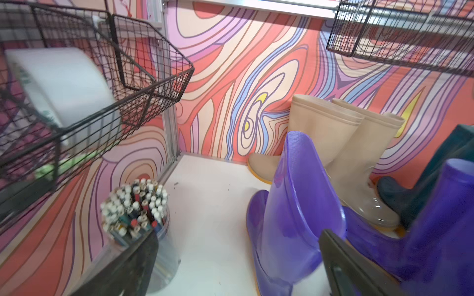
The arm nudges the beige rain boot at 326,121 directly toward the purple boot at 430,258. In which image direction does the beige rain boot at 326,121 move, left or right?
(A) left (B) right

B

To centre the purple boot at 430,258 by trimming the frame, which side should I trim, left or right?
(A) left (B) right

A

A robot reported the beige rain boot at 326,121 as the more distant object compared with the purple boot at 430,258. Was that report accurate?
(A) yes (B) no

A

